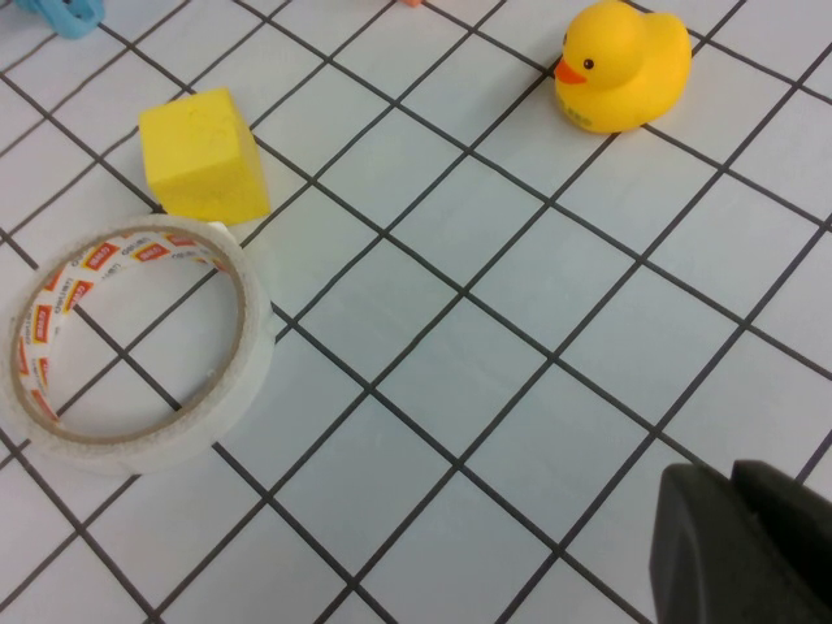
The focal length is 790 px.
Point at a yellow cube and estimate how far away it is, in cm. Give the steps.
Pixel: (202, 156)
Opposite edges: (185, 97), (216, 220)
Size in the image = sqrt((216 - 185)**2 + (220 - 97)**2) = 127 px
Physical size ~ 4.4 cm
Depth = focal length * physical size / size in the image = 790 * 4.4 / 127 = 27.4 cm
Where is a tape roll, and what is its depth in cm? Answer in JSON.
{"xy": [131, 341], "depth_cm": 28.2}
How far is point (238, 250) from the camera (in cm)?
27.5
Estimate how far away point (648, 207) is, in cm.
27.8
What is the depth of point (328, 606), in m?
0.23
